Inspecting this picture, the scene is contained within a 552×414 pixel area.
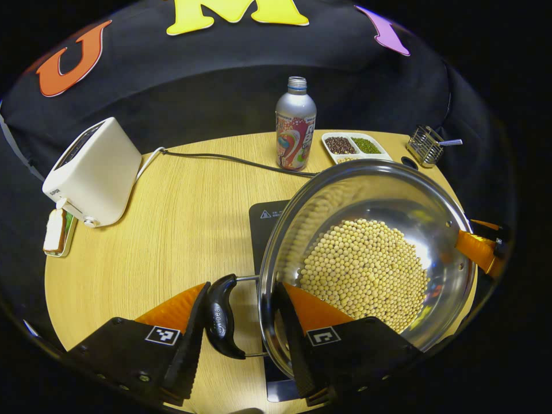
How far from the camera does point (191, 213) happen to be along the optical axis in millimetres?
275

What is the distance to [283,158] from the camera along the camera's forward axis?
300 mm

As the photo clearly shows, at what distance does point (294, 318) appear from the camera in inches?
3.50

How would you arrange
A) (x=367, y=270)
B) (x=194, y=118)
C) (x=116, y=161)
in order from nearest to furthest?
(x=367, y=270)
(x=116, y=161)
(x=194, y=118)

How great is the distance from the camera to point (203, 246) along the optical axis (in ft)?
0.799

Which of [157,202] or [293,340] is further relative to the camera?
[157,202]

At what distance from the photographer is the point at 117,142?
239 mm

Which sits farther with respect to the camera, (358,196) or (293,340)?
(358,196)

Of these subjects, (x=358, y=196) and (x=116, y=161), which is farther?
(x=116, y=161)

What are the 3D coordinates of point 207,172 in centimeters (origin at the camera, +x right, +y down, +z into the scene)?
(-12.8, -7.5, 32.7)

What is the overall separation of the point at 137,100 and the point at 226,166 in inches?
12.67

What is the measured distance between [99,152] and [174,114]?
9.23 inches

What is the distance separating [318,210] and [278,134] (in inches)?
6.63

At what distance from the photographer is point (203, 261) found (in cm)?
23.1

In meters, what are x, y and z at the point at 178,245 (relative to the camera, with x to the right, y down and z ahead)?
(-0.145, 0.067, 0.243)

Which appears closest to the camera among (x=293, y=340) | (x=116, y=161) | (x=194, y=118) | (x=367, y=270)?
(x=293, y=340)

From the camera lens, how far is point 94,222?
0.697 feet

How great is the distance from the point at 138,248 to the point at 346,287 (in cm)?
30.9

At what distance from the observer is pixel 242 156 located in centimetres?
34.9

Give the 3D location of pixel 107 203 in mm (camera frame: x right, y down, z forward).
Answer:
(-288, -8, 219)

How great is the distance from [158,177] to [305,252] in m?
0.335

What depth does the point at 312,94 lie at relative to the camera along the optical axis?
37.7 cm
